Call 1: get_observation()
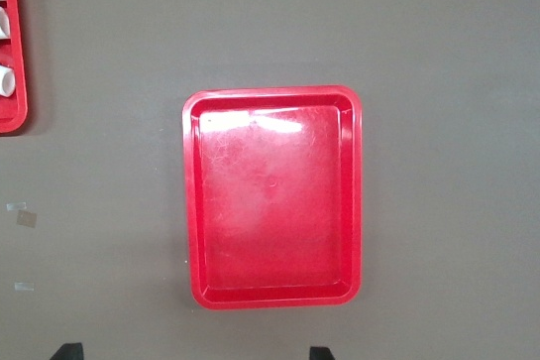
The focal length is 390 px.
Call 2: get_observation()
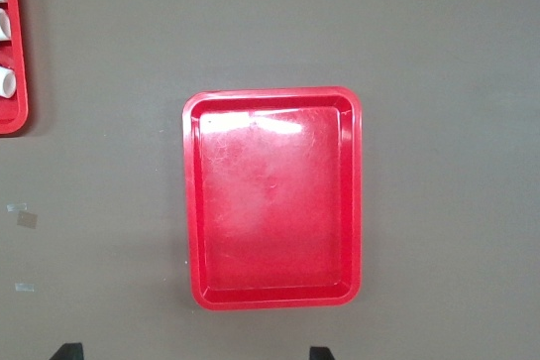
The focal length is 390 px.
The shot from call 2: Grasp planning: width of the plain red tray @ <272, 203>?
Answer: 10.5 inches
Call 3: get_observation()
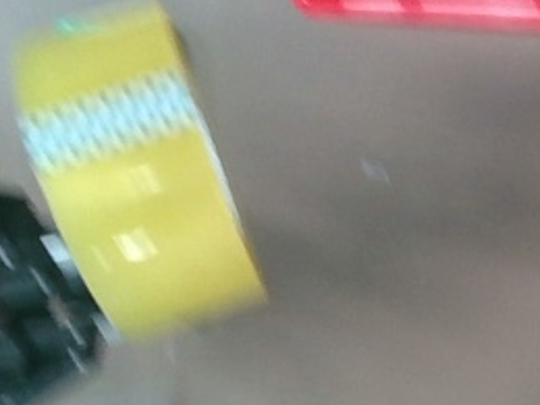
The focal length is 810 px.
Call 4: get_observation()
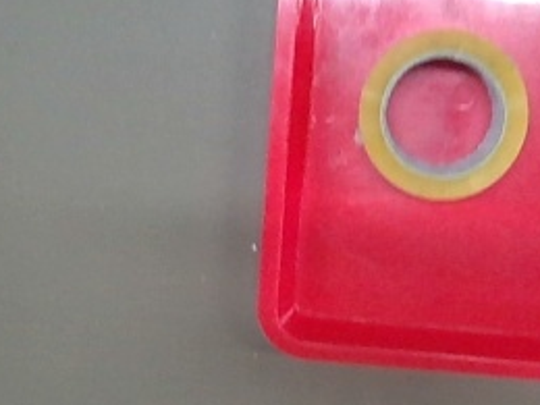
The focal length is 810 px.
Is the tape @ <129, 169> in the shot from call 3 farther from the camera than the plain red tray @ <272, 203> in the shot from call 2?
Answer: no
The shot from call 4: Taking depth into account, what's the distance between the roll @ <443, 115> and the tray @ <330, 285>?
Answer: 5.9 inches
